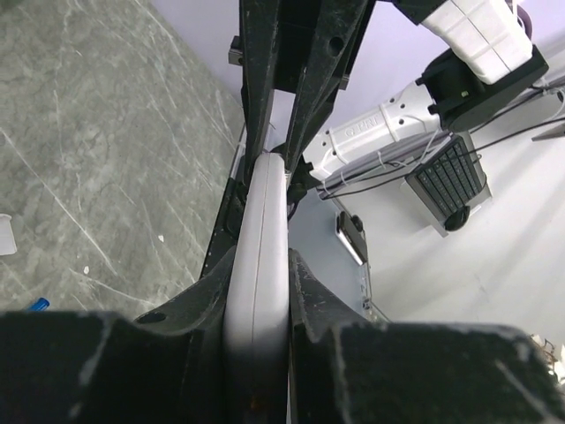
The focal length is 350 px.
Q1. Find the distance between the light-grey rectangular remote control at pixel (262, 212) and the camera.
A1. In camera coordinates, the light-grey rectangular remote control at pixel (262, 212) has a depth of 125 millimetres.

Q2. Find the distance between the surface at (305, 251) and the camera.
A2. In camera coordinates, the surface at (305, 251) has a depth of 750 millimetres.

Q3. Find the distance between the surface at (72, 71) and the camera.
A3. In camera coordinates, the surface at (72, 71) has a depth of 426 millimetres.

